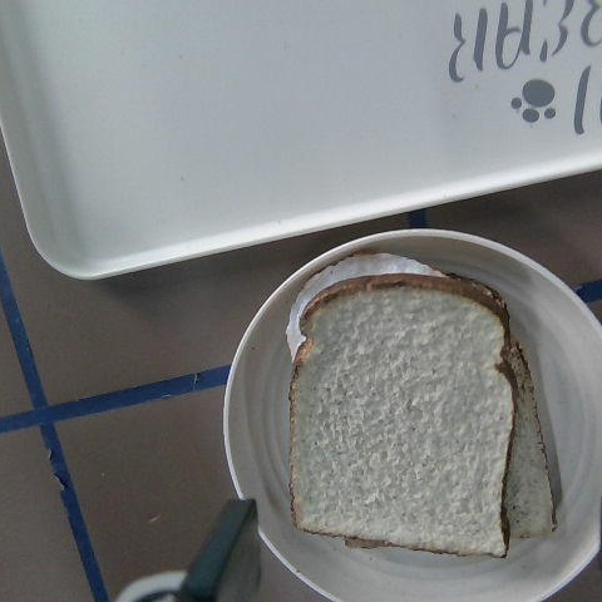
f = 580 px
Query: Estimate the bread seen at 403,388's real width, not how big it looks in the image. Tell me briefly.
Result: The breadth of the bread seen at 403,388 is about 0.101m.
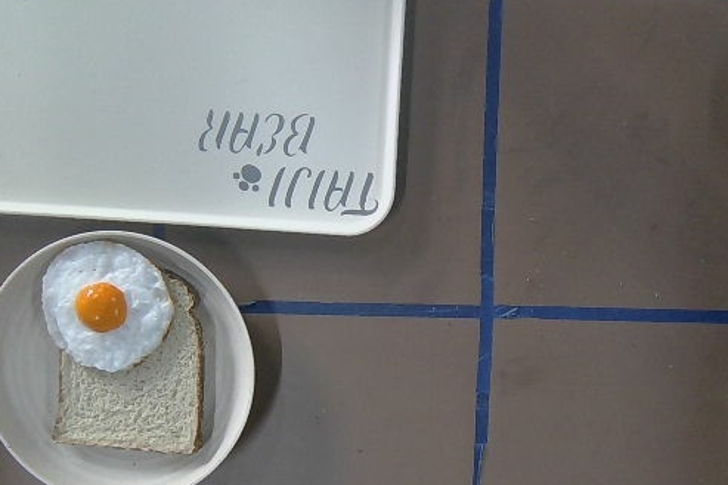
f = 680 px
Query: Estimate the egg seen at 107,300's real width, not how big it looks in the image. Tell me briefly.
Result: The breadth of the egg seen at 107,300 is about 0.094m.
